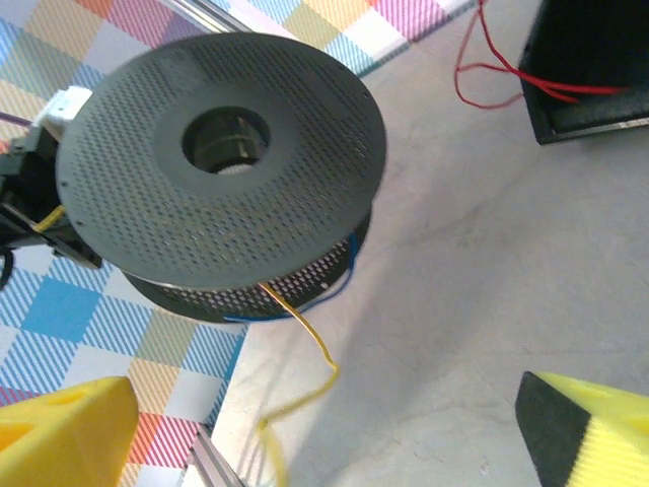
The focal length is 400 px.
Question: remaining end effector advance to the box located at (598, 71)? Reply in plain English.
Answer: Approximately 30.3 centimetres.

Question: How much should the claw move across and up or down to aim at the box located at (598, 71)? Reply in plain English.
Answer: Just 23.7 centimetres right and 5.6 centimetres up.

